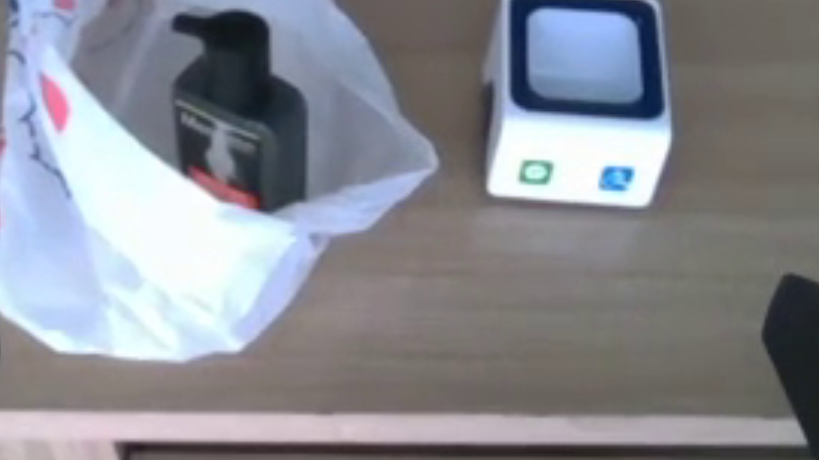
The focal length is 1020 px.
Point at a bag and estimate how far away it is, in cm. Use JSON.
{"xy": [134, 267], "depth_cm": 47.6}
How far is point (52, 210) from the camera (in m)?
0.51
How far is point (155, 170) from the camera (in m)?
0.44
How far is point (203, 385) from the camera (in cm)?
51.7
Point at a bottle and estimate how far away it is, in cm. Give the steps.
Position in the image: (240, 104)
Opposite edges: (176, 110), (303, 110)
Size in the image = 303 − 176 = 127 px
True size ≈ 6.3 cm
Depth = focal length × true size / size in the image = 1020 × 6.3 / 127 = 50.6 cm
